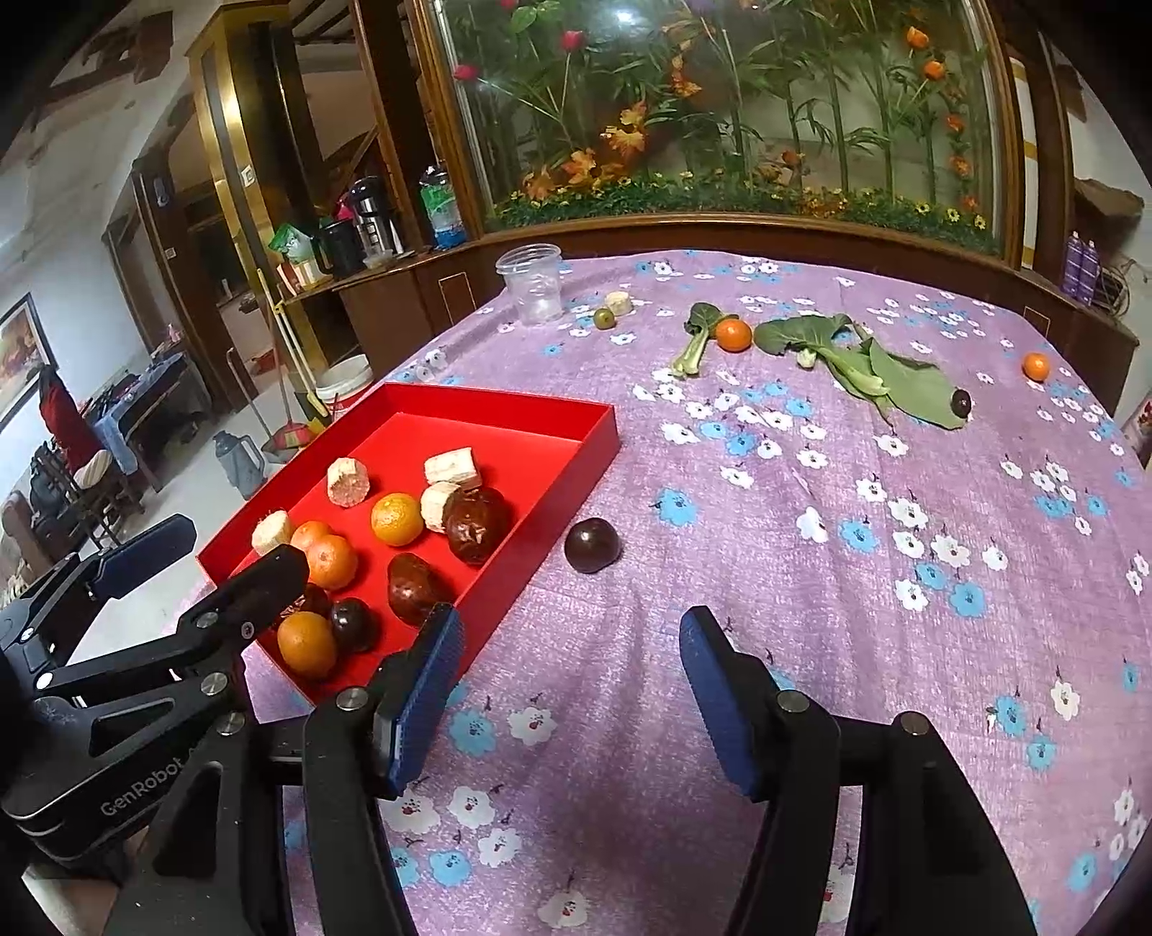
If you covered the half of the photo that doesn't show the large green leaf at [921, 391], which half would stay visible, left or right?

Right

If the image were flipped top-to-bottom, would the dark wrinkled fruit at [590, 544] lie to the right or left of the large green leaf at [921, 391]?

Left

